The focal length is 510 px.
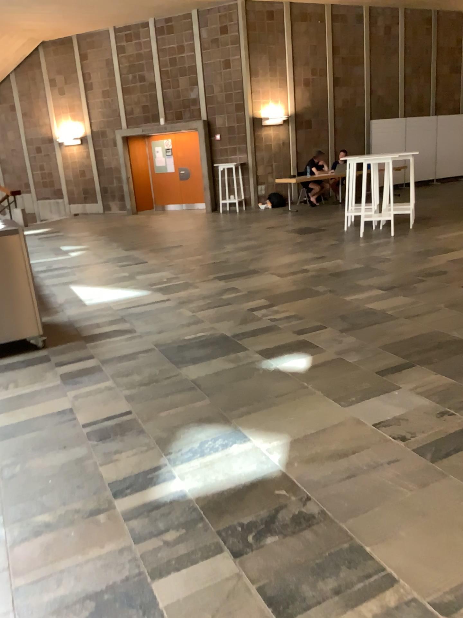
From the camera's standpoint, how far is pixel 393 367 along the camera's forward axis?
338 centimetres

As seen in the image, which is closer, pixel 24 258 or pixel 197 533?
pixel 197 533

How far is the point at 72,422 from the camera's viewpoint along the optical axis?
9.96ft

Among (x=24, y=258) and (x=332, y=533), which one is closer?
(x=332, y=533)

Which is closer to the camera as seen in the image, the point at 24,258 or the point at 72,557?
the point at 72,557

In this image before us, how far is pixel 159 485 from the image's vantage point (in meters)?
2.38

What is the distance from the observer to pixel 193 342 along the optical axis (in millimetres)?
4141

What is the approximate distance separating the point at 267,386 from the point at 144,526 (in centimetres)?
137

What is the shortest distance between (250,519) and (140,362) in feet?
6.39

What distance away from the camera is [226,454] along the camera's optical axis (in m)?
2.58

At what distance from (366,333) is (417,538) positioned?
2.20 m

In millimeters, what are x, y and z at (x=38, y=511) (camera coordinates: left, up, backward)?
(849, -926, -2271)

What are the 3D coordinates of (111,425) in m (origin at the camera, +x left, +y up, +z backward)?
(0.69, -0.71, -2.96)

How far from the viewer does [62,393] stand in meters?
3.43

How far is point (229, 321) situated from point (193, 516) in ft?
8.27

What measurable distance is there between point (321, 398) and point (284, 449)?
0.58 m

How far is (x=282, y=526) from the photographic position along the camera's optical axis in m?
2.06

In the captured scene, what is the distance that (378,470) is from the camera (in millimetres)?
2344

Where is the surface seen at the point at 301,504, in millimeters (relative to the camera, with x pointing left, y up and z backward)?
(-300, -855, -2172)

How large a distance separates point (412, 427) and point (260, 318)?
2085 millimetres

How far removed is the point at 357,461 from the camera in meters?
2.43
